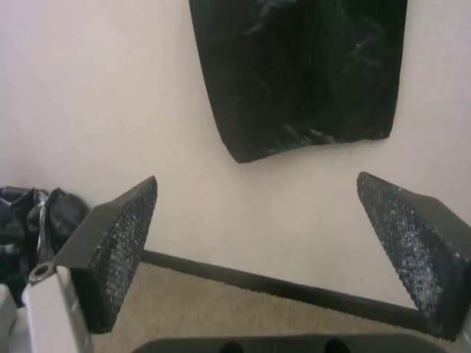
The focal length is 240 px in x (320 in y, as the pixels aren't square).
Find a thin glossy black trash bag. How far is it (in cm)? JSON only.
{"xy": [301, 72], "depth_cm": 37.7}
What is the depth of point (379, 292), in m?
0.603
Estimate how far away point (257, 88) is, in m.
0.399
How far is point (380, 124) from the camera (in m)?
0.397
